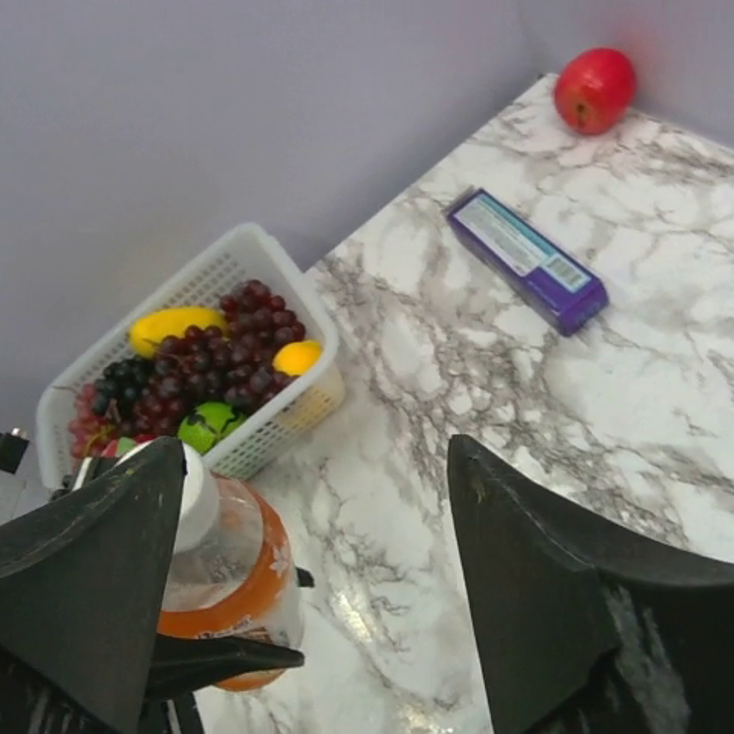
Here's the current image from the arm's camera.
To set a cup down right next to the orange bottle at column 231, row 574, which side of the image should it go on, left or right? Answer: Left
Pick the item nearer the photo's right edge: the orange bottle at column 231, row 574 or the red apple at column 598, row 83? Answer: The red apple
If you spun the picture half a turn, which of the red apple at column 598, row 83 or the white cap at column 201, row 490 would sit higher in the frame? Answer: The white cap
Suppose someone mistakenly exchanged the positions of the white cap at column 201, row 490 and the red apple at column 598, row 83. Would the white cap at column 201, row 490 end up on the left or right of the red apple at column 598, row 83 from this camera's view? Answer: Right
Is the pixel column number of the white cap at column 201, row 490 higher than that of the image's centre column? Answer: No
